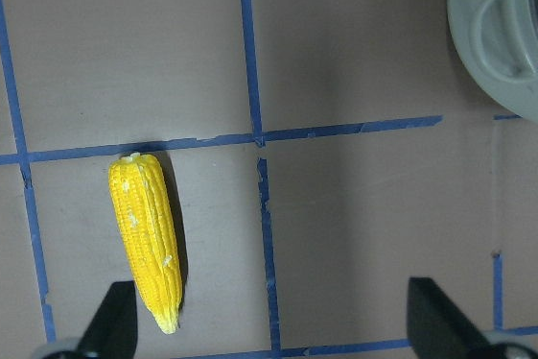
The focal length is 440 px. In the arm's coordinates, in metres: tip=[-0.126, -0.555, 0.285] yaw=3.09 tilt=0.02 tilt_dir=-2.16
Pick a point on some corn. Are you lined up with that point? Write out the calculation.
Corn: at (138, 191)
Spot straight below the gripper: (245, 159)
Error right in the image ≈ -0.100 m
Error up in the image ≈ -0.020 m
Image right, in the arm's axes = (cos(yaw), sin(yaw)) = (cos(3.09), sin(3.09)) = (-0.999, 0.052)
Image up, in the arm's axes = (-sin(yaw), cos(yaw)) = (-0.052, -0.999)
Move = error right · image right + error up · image up = -0.100 · (-0.999, 0.052) + (-0.020) · (-0.052, -0.999) = (0.101, 0.015) m
Goal = tip + move = (-0.126, -0.555) + (0.101, 0.015) = (-0.025, -0.540) m
Length of the move = √(0.101² + 0.015²) = 0.102 m
Lined up (within 0.02 m)? 0.102 ≥ 0.02, so no
